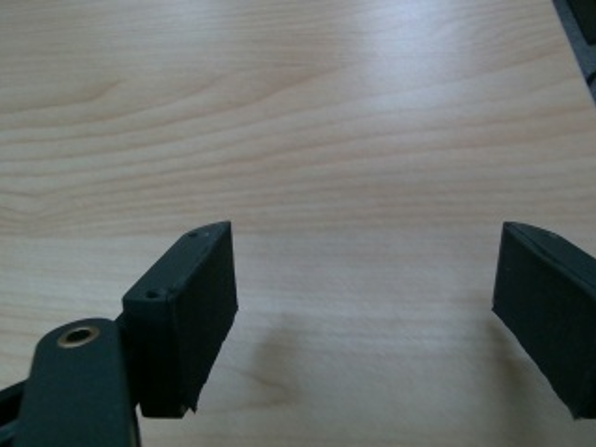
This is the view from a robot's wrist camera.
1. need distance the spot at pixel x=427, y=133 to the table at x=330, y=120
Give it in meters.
From the spot at pixel x=427, y=133 to the table at x=330, y=120 it is 0.038 meters.
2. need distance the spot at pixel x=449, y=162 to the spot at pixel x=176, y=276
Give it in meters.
From the spot at pixel x=449, y=162 to the spot at pixel x=176, y=276 it is 0.101 meters.
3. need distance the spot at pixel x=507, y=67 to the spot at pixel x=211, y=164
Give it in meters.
From the spot at pixel x=507, y=67 to the spot at pixel x=211, y=164 it is 0.123 meters.
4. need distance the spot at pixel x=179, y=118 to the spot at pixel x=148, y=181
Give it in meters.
From the spot at pixel x=179, y=118 to the spot at pixel x=148, y=181 it is 0.034 meters.
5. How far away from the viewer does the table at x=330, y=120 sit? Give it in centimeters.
The table at x=330, y=120 sits 15.8 centimeters from the camera.
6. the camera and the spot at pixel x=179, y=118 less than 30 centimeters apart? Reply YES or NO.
YES
